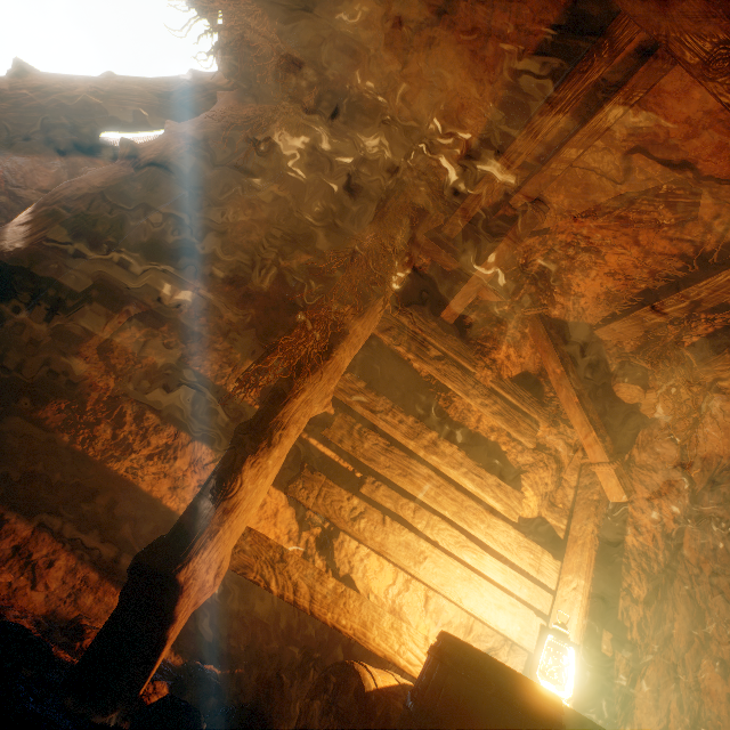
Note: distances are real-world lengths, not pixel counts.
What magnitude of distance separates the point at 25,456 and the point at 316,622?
2.31m

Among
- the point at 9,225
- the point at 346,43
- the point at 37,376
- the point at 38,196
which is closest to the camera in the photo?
the point at 9,225

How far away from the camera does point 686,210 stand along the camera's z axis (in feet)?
9.30

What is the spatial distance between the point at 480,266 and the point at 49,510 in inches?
147

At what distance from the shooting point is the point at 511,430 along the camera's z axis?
342 cm

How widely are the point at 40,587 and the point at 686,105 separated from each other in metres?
5.12

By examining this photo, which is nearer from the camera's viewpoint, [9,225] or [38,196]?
[9,225]

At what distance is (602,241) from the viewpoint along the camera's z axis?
3.10 m

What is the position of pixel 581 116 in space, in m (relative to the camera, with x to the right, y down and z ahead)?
(1.61, -1.85, 2.72)

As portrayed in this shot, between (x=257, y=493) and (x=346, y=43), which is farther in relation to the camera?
(x=346, y=43)

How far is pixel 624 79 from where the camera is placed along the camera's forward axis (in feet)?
7.73

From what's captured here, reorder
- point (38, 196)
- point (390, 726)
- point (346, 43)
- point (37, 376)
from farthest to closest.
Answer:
point (346, 43), point (38, 196), point (37, 376), point (390, 726)

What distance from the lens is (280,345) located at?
2.32 m

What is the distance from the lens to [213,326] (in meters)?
3.04

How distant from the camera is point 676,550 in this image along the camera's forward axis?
401cm

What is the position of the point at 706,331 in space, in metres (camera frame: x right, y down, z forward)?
(3.12, -0.31, 3.33)

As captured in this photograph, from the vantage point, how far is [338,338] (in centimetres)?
265

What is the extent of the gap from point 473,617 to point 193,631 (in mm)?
2303

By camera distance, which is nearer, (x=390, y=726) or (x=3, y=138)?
(x=390, y=726)

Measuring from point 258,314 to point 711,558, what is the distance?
567 cm

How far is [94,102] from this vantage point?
289 cm

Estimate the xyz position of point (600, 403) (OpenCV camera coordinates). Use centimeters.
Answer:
(232, 38, 360)

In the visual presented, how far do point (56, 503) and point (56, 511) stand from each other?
49mm
